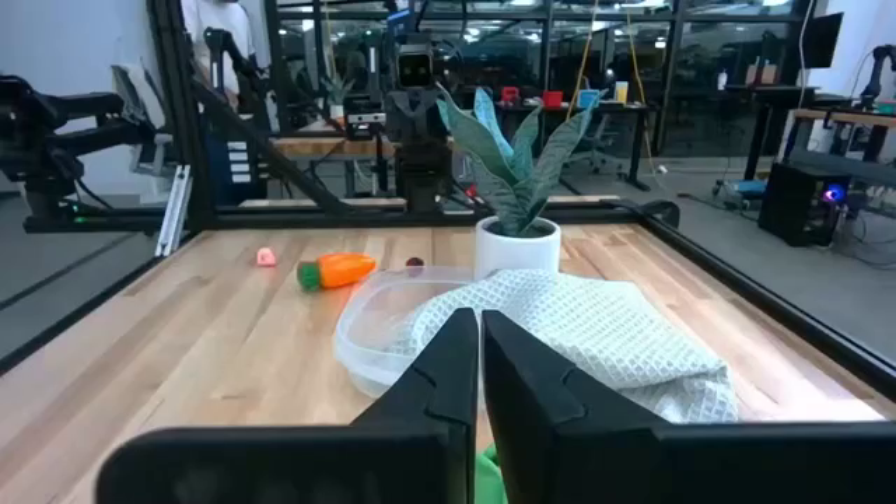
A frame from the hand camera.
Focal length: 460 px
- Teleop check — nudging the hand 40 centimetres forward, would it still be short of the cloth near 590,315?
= no
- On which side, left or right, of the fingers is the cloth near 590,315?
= right
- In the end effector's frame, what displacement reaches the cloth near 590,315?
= 10.7 centimetres right, 12.3 centimetres down, 23.3 centimetres forward
